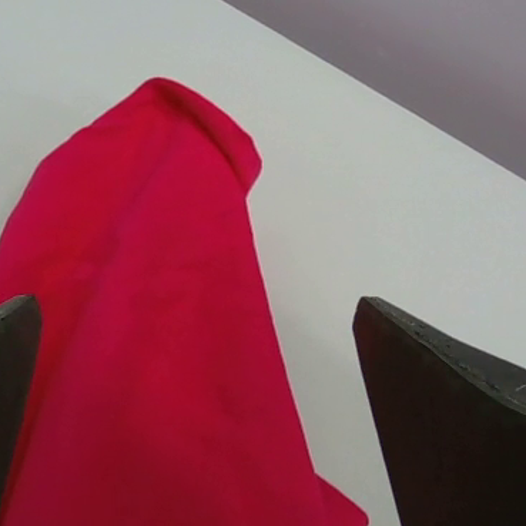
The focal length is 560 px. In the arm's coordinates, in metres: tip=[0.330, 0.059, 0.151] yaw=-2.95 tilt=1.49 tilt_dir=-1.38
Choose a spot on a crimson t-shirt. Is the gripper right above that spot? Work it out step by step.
Crimson t-shirt: at (154, 389)
Where the gripper would land: (179, 436)
Gap right in the picture ≈ -0.012 m
Gap up in the picture ≈ 0.018 m
Picture right, in the arm's axes = (cos(yaw), sin(yaw)) = (cos(-2.95), sin(-2.95)) = (-0.982, -0.190)
Picture up, in the arm's axes = (-sin(yaw), cos(yaw)) = (0.190, -0.982)
Move = gap right * picture right + gap up * picture up = -0.012 * (-0.982, -0.190) + 0.018 * (0.190, -0.982) = (0.015, -0.015) m
New position = tip + move = (0.330, 0.059) + (0.015, -0.015) = (0.345, 0.044) m
Distance to move = sqrt(0.015^2 + (-0.015)^2) = 0.021 m
Lined up (within 0.02 m)? 0.021 >= 0.02, so no
